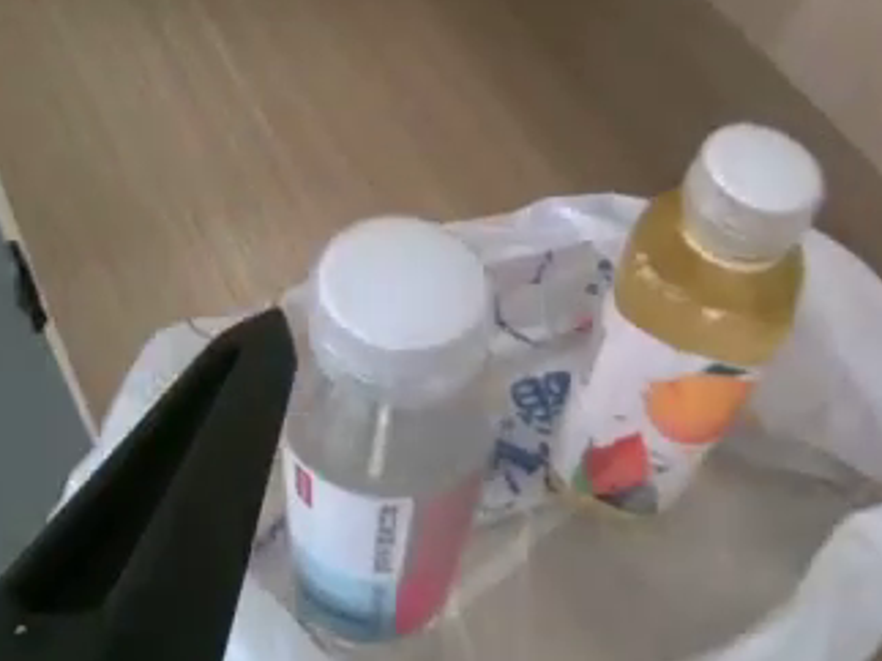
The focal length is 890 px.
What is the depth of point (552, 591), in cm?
36.0
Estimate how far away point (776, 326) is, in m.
0.283
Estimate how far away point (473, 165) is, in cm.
49.6
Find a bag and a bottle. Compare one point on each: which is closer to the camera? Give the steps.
Bag: pixel (640, 643), depth ≈ 35.0 cm
Bottle: pixel (708, 277), depth ≈ 27.4 cm
Compare the depths: 27.4 < 35.0
Closer to the camera: bottle
